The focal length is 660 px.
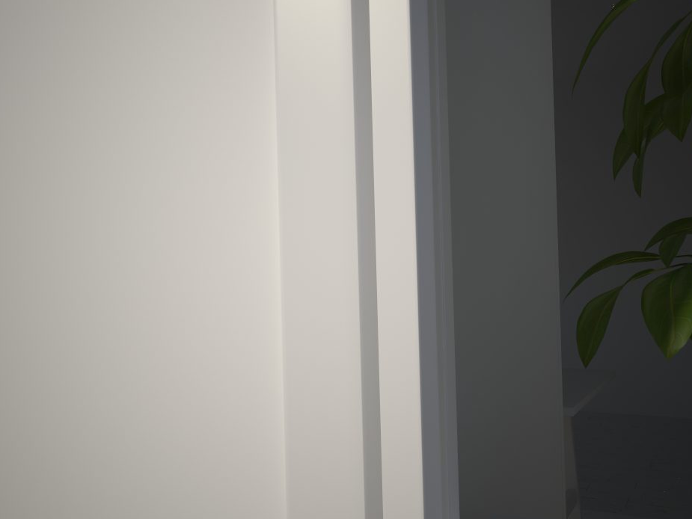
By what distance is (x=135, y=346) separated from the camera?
357mm

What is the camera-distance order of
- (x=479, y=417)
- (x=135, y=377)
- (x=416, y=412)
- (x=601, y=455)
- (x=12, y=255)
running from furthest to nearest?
(x=601, y=455) > (x=479, y=417) > (x=12, y=255) > (x=135, y=377) > (x=416, y=412)

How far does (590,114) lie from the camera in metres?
5.05

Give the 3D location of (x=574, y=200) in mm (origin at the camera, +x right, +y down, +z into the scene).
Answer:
(1760, -457, 5091)

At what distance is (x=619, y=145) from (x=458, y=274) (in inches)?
6.8

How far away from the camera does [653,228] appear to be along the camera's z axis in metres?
4.81

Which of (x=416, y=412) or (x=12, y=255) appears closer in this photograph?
(x=416, y=412)

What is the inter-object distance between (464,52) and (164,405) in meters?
0.44

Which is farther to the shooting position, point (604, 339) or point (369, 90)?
point (604, 339)

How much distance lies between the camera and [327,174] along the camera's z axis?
0.29m

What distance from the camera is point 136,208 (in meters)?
0.36

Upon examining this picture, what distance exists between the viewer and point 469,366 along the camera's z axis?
603 millimetres

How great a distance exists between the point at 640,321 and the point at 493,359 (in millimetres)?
4649

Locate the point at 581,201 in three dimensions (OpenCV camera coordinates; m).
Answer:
(1.80, -0.44, 5.07)

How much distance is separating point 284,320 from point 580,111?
525cm

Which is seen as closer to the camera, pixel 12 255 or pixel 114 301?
pixel 114 301

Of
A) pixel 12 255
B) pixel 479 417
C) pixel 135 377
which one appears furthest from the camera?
pixel 479 417

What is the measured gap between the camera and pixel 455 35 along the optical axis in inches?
23.7

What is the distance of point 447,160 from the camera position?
0.95 ft

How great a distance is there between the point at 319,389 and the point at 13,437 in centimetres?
23

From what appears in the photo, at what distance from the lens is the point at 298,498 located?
29cm

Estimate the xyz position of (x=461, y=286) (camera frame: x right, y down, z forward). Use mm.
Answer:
(104, 25, 593)

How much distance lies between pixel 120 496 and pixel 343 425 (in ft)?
0.51
